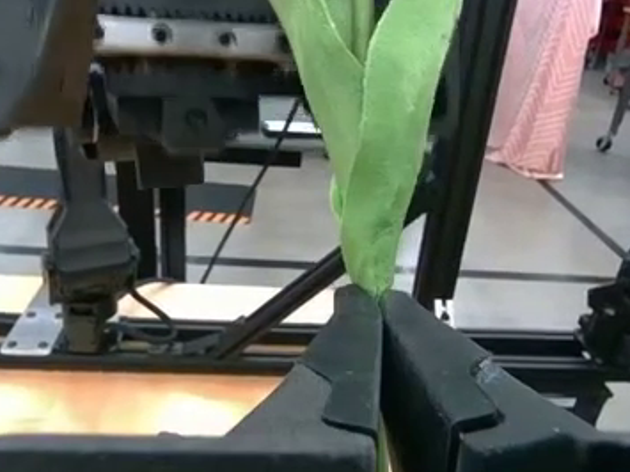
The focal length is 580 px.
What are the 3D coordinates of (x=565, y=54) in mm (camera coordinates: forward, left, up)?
(3648, -1612, 1173)

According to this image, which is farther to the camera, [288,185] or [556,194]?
[556,194]

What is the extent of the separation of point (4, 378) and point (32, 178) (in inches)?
115.27

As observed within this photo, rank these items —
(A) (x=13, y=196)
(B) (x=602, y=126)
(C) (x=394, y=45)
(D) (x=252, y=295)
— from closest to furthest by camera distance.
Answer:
(C) (x=394, y=45)
(D) (x=252, y=295)
(A) (x=13, y=196)
(B) (x=602, y=126)

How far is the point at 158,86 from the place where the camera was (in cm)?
19.1

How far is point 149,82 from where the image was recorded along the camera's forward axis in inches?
7.49

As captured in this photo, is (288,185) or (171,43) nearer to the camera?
(171,43)

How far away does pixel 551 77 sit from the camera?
3.708 meters

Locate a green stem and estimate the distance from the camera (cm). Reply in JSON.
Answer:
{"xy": [361, 167], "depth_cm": 11.1}

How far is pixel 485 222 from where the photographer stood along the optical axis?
3.268 meters

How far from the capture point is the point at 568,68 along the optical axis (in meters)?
3.697

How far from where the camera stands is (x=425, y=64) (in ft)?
0.358

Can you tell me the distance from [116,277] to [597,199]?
12.425 feet

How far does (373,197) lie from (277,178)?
339.9cm

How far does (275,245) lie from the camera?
8.948 feet

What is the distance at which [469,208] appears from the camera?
0.568 metres

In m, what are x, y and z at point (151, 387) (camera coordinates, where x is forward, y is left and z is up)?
(0.603, 0.170, -0.158)

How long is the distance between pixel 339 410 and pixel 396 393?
0.025 metres
